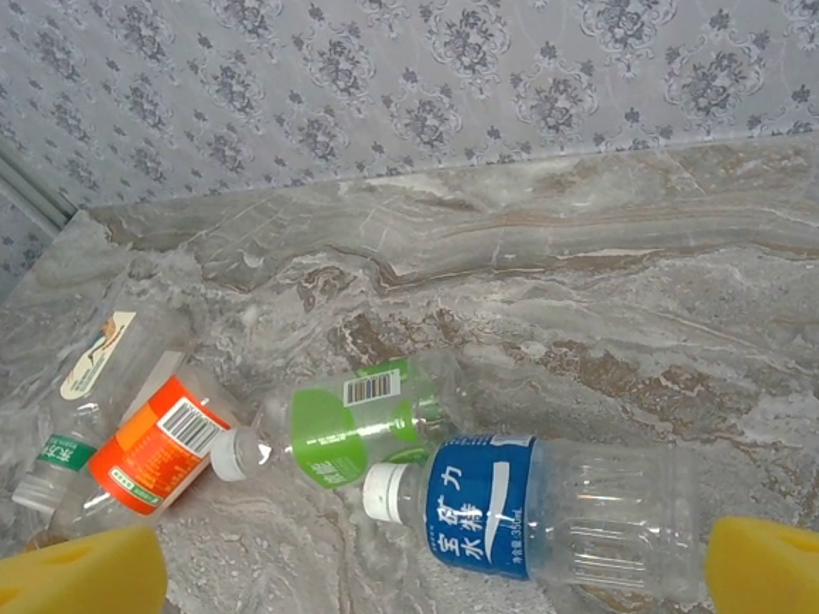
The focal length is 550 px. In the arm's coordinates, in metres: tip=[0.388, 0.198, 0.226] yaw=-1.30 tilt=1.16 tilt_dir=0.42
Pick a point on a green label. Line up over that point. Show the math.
Green label: at (64, 452)
Spot straight below the gripper: below the image
Error right in the image ≈ -0.316 m
Error up in the image ≈ 0.153 m
Image right, in the arm's axes = (cos(yaw), sin(yaw)) = (cos(-1.30), sin(-1.30)) = (0.267, -0.964)
Image up, in the arm's axes = (-sin(yaw), cos(yaw)) = (0.964, 0.267)
Move = error right × image right + error up × image up = -0.316 × (0.267, -0.964) + 0.153 × (0.964, 0.267) = (0.063, 0.345) m
New position = tip + move = (0.388, 0.198) + (0.063, 0.345) = (0.451, 0.543) m
Distance to move = √(0.063² + 0.345²) = 0.351 m
Lined up before the move (within 0.02 m)? 0.351 ≥ 0.02, so no
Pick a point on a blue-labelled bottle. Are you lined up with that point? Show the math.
Blue-labelled bottle: at (522, 508)
Spot straight below the gripper: below the image
Error right in the image ≈ -0.006 m
Error up in the image ≈ 0.065 m
Image right, in the arm's axes = (cos(yaw), sin(yaw)) = (cos(-1.30), sin(-1.30)) = (0.267, -0.964)
Image up, in the arm's axes = (-sin(yaw), cos(yaw)) = (0.964, 0.267)
Move = error right × image right + error up × image up = -0.006 × (0.267, -0.964) + 0.065 × (0.964, 0.267) = (0.061, 0.023) m
New position = tip + move = (0.388, 0.198) + (0.061, 0.023) = (0.449, 0.221) m
Distance to move = √(0.061² + 0.023²) = 0.065 m
Lined up (within 0.02 m)? 0.065 ≥ 0.02, so no
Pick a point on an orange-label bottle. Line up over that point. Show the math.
Orange-label bottle: at (161, 444)
Spot straight below the gripper: below the image
Error right in the image ≈ -0.224 m
Error up in the image ≈ 0.139 m
Image right, in the arm's axes = (cos(yaw), sin(yaw)) = (cos(-1.30), sin(-1.30)) = (0.267, -0.964)
Image up, in the arm's axes = (-sin(yaw), cos(yaw)) = (0.964, 0.267)
Move = error right × image right + error up × image up = -0.224 × (0.267, -0.964) + 0.139 × (0.964, 0.267) = (0.074, 0.253) m
New position = tip + move = (0.388, 0.198) + (0.074, 0.253) = (0.462, 0.451) m
Distance to move = √(0.074² + 0.253²) = 0.264 m
Lined up before the move (within 0.02 m)? 0.264 ≥ 0.02, so no
